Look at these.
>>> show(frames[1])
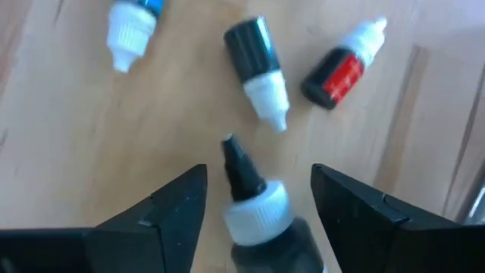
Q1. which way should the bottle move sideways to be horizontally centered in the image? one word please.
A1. left

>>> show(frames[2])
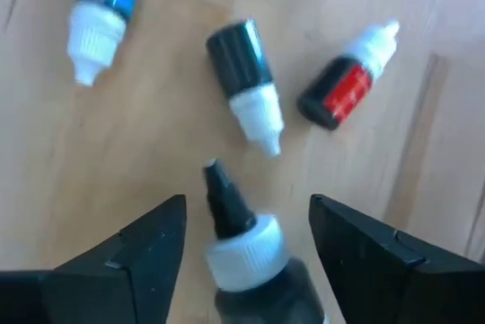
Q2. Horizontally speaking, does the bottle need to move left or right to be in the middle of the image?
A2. left

